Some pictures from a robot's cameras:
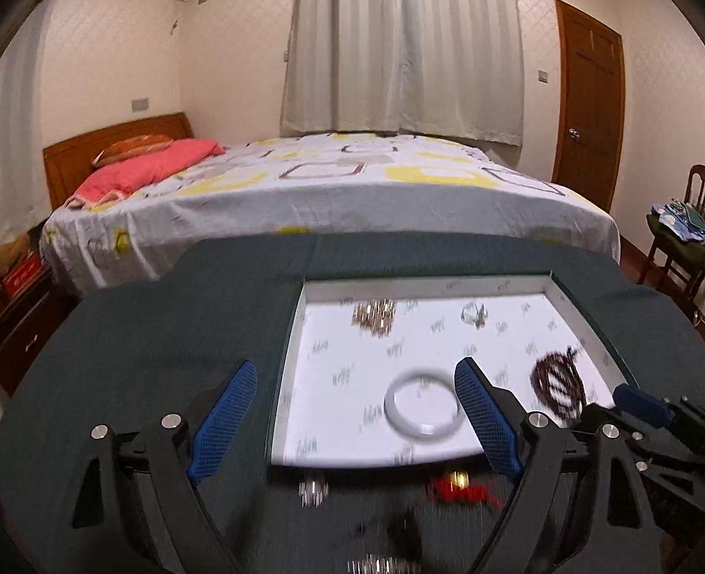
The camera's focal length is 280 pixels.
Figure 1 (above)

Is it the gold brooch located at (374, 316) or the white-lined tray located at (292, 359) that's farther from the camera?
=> The gold brooch.
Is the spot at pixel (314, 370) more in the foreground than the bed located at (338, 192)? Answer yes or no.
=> Yes.
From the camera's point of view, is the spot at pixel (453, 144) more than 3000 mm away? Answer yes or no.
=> No.
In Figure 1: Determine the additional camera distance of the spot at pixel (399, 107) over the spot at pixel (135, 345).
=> Approx. 1297 mm.
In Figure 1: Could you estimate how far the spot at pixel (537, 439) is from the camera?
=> Approx. 58 mm.
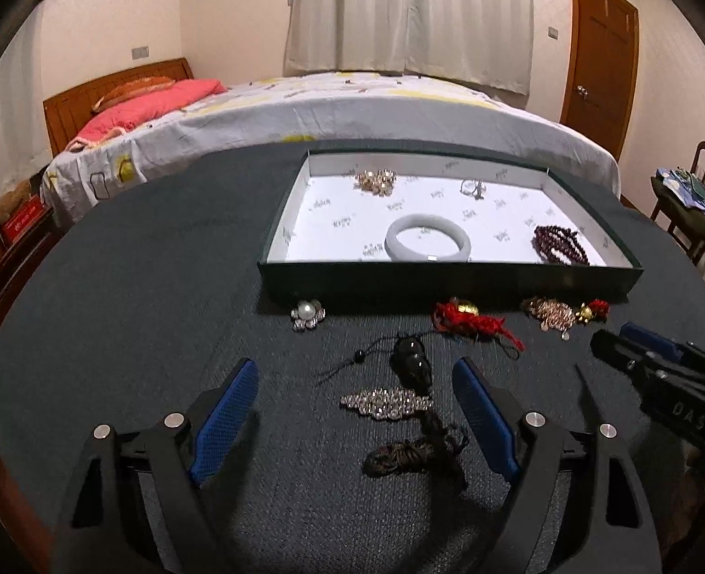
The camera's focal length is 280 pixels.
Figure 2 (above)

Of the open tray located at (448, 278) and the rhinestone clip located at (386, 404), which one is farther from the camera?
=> The open tray.
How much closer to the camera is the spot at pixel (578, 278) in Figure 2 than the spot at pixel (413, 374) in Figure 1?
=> 75 mm.
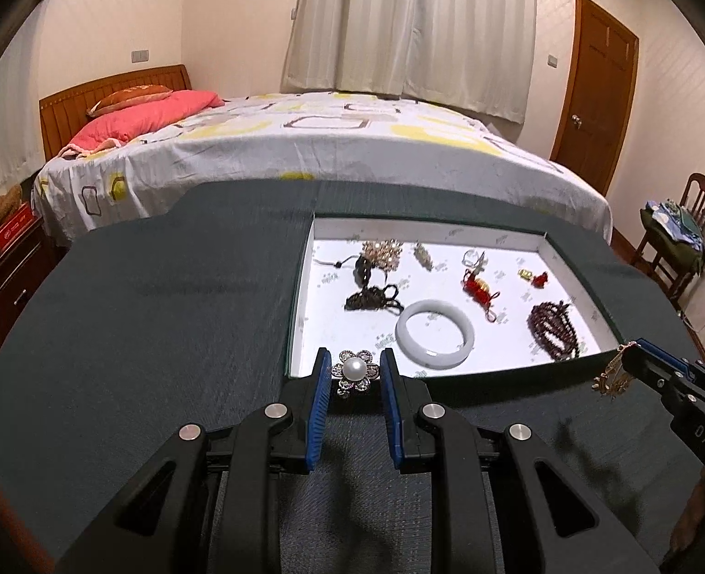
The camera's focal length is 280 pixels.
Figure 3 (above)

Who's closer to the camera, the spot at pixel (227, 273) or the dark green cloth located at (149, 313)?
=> The dark green cloth located at (149, 313).
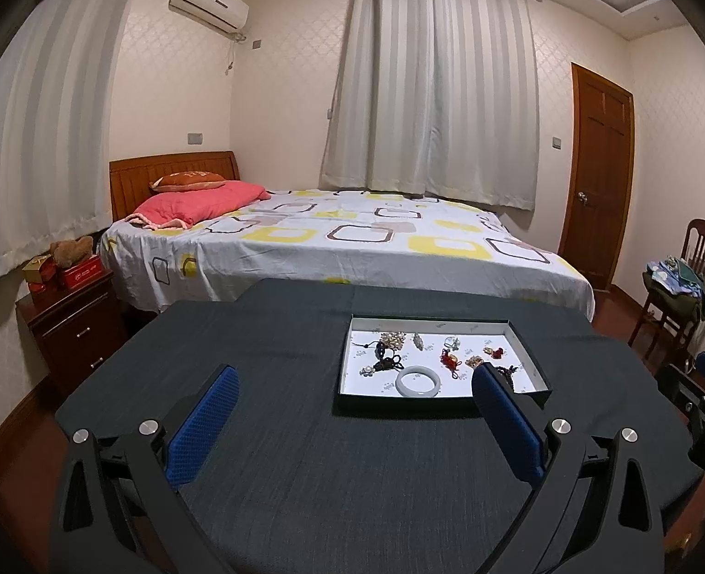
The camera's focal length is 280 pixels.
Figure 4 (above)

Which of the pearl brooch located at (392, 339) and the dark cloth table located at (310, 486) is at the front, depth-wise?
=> The dark cloth table.
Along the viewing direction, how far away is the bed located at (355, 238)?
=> Approx. 925 mm.
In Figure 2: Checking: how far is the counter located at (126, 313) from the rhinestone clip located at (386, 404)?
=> Approx. 209 mm.
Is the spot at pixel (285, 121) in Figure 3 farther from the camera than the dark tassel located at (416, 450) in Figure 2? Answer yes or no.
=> Yes.
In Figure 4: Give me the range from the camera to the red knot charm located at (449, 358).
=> Approx. 467 mm.
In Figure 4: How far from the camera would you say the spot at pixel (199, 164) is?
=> Approx. 1732 mm.
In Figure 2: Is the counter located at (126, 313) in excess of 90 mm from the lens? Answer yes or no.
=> Yes.
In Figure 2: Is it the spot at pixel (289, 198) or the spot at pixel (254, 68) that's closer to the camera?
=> The spot at pixel (289, 198).
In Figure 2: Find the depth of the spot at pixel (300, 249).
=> Approx. 223 mm.
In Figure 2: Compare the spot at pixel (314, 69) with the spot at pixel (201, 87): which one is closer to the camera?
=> The spot at pixel (201, 87).
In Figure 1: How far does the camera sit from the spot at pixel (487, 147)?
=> Approx. 1681 mm.
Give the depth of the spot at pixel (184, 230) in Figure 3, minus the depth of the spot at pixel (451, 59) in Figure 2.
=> -956 mm.
